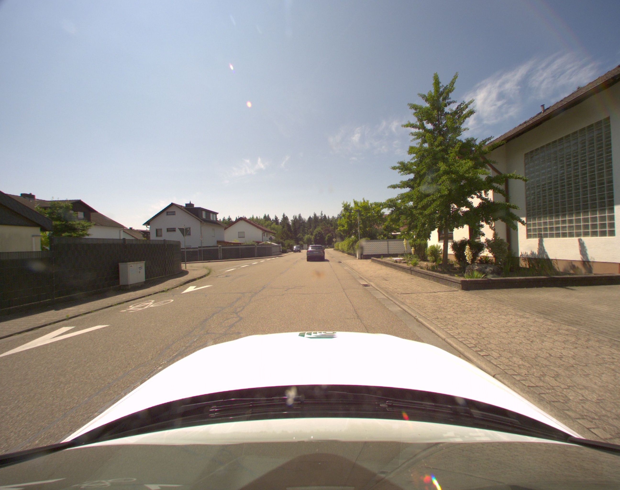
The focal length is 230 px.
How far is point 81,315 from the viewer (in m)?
5.83

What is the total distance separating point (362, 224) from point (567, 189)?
1668cm

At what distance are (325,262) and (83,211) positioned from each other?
141 ft

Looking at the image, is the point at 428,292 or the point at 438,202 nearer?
the point at 428,292

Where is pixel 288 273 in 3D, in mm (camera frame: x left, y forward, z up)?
(1410, 12808, -1607)

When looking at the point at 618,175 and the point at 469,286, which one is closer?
the point at 469,286

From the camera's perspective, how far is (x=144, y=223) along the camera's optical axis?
115ft

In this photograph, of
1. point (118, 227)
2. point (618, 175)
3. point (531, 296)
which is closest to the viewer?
point (531, 296)

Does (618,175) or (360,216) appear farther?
(360,216)

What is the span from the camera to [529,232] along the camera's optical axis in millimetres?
10968

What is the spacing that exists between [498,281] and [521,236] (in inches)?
261

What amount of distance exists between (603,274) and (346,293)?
7.52 meters

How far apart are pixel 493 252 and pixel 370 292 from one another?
19.7 feet

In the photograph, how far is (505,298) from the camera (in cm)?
568

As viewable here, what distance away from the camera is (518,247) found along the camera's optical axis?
11535 millimetres

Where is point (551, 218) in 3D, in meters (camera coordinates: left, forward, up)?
(-10.19, 9.96, 1.06)

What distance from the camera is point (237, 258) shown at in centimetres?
3181

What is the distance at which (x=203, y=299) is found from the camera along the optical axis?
6915 millimetres

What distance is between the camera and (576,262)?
8.95 meters

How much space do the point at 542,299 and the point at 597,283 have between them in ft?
10.5

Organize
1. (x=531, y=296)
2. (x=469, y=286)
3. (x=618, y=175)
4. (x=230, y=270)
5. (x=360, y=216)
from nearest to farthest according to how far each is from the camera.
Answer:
(x=531, y=296)
(x=469, y=286)
(x=618, y=175)
(x=230, y=270)
(x=360, y=216)

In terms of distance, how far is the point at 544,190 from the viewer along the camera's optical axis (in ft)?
33.5

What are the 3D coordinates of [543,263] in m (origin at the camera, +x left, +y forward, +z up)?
(-10.11, 10.25, -0.86)
